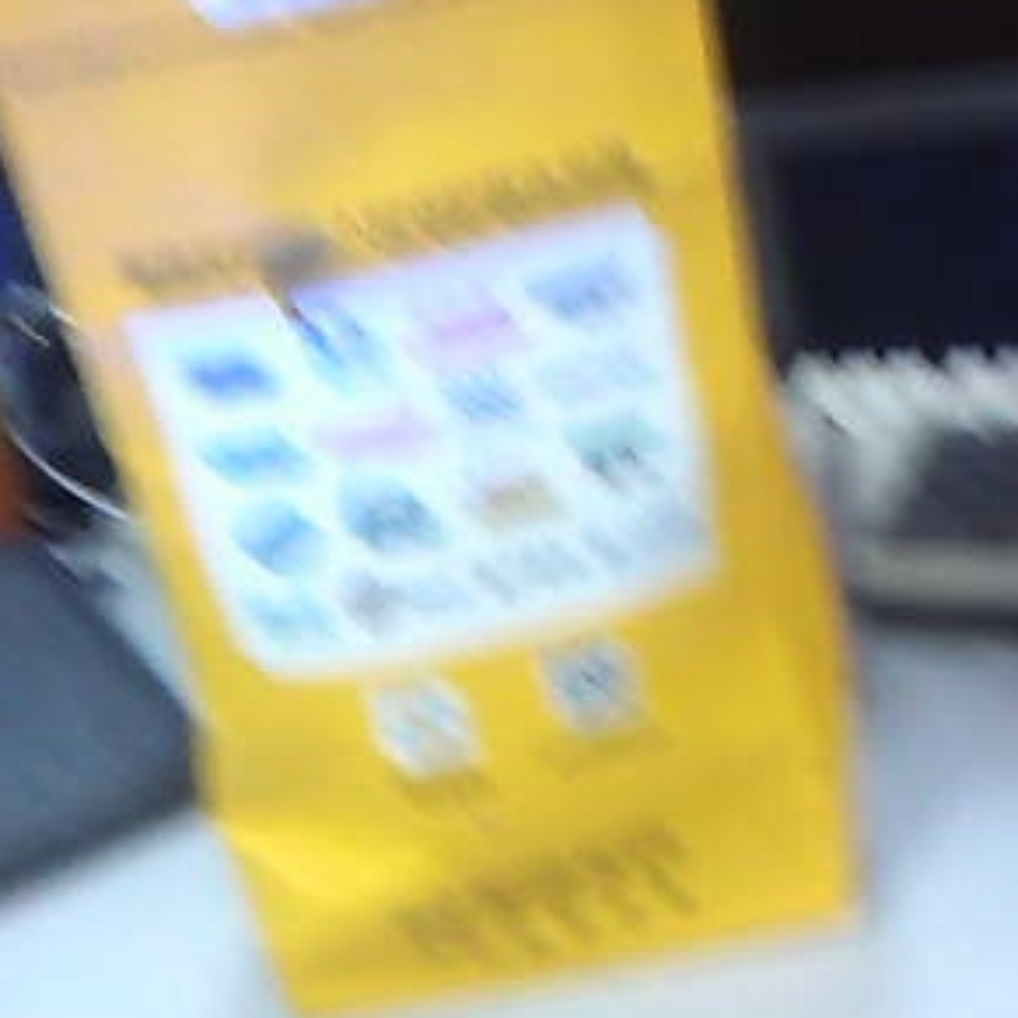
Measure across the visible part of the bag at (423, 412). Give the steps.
Actual size: about 14.4 cm
Endpoints: (129, 476), (758, 341)
Size in pixels = sqrt((758 - 129)^2 + (476 - 341)^2) = 643 px
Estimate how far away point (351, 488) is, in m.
0.348
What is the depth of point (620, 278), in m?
0.346
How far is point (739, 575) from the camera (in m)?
0.377
